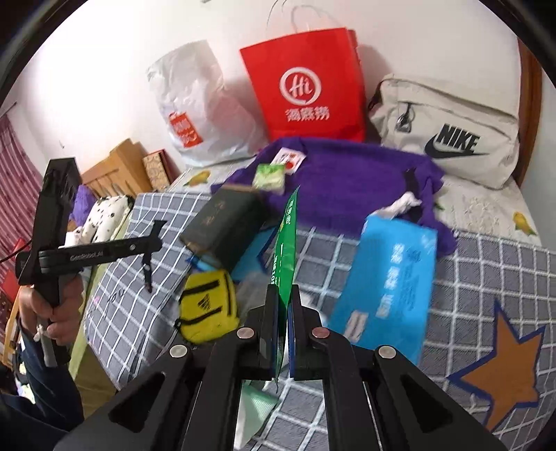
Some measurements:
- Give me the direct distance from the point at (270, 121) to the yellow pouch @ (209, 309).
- The 3D distance between the point at (270, 121) and the yellow pouch @ (209, 309) comes to 0.425 m.
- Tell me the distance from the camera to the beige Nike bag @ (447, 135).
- The distance between the lens and the beige Nike bag @ (447, 135) is 0.271 m.
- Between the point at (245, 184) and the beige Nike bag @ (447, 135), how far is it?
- The straight-line distance between the beige Nike bag @ (447, 135) and the point at (245, 184) is 0.395 m.
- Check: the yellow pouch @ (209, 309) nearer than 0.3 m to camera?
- yes
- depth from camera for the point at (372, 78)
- From the lens, the point at (372, 78) is about 0.375 m away.
